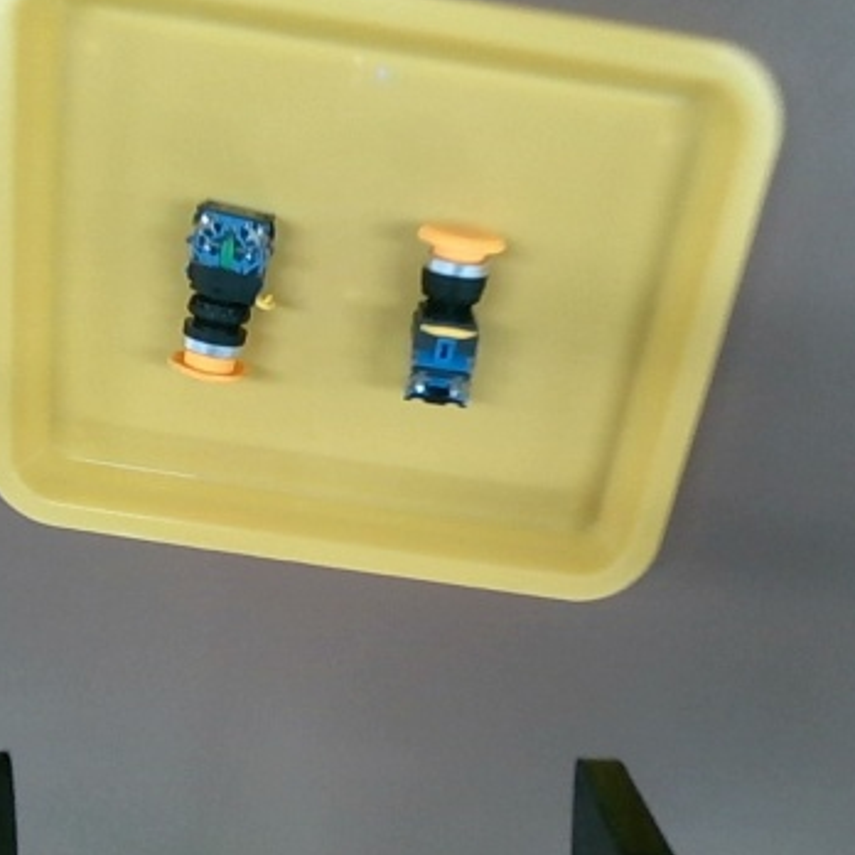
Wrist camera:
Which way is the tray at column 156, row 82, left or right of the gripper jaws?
left
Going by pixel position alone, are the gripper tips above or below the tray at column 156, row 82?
below
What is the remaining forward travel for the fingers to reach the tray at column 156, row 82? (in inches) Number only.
11.0
